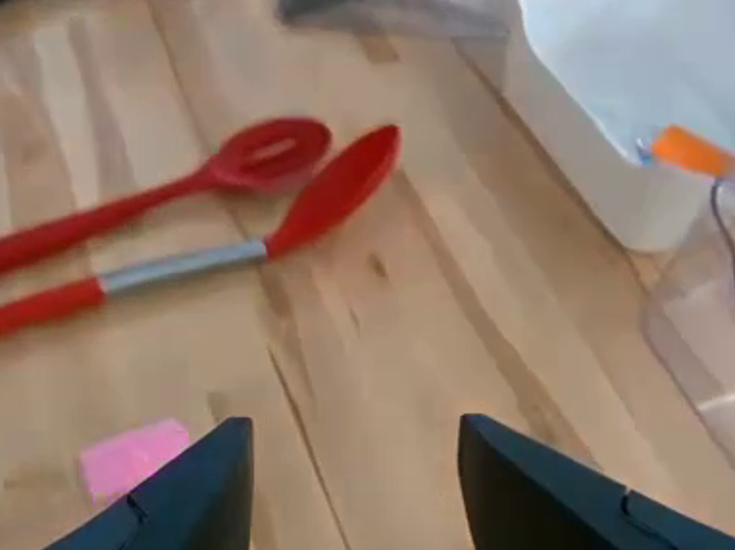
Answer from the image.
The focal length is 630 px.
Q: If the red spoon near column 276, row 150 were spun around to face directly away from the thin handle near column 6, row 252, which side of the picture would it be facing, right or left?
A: right
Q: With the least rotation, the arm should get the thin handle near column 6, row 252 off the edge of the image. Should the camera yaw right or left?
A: right
